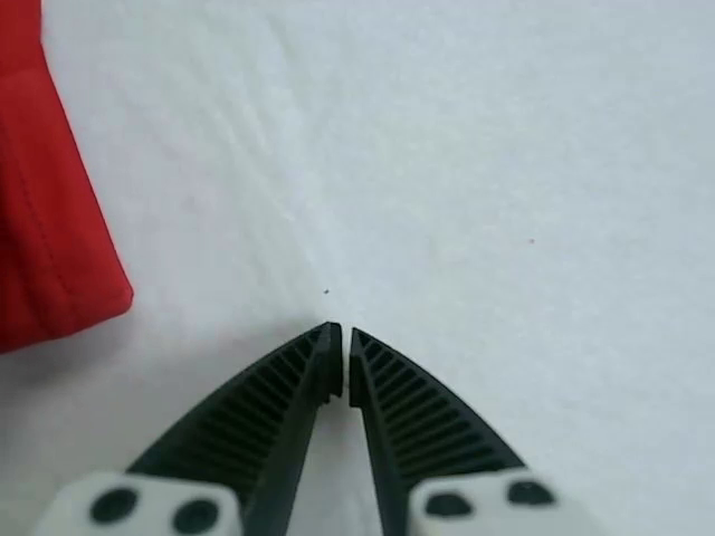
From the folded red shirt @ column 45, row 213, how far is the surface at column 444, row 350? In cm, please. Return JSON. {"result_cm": 10}
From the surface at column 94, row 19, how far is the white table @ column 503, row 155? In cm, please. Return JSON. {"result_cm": 12}
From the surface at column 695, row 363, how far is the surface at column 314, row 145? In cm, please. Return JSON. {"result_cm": 12}
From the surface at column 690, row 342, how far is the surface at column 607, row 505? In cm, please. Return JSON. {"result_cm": 5}
